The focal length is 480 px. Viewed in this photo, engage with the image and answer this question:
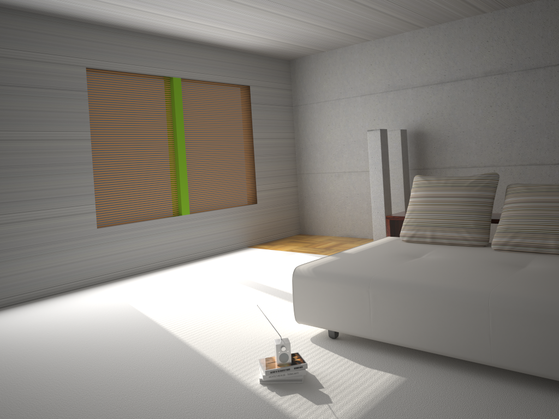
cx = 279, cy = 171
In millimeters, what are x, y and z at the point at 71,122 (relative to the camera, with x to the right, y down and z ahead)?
(-2410, -562, 5599)

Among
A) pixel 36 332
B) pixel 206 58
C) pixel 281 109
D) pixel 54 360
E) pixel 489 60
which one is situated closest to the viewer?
pixel 54 360

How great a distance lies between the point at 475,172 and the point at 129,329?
492 centimetres

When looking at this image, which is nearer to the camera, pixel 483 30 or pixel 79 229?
pixel 79 229

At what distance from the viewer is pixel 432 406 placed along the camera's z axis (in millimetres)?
2538

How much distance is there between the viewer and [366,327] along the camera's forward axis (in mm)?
3266

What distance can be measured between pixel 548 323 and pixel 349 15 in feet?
15.1

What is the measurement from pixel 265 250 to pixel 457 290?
184 inches

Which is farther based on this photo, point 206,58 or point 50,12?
point 206,58

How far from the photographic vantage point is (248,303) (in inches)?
182

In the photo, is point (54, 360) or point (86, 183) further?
point (86, 183)

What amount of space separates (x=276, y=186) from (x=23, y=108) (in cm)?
421

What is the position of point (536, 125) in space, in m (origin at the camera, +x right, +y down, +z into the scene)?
(3.26, -0.57, 6.12)

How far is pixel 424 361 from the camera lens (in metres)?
3.09

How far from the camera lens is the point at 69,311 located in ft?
15.4

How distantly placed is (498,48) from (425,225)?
3.34 metres

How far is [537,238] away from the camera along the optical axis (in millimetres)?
3616

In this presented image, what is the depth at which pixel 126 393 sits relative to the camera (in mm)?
2902

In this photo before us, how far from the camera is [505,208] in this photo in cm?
399

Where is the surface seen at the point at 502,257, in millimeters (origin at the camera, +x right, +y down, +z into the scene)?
(1665, 645, 3602)

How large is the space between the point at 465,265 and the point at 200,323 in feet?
7.20

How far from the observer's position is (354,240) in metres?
7.74

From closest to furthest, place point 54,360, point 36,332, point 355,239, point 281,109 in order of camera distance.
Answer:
1. point 54,360
2. point 36,332
3. point 355,239
4. point 281,109
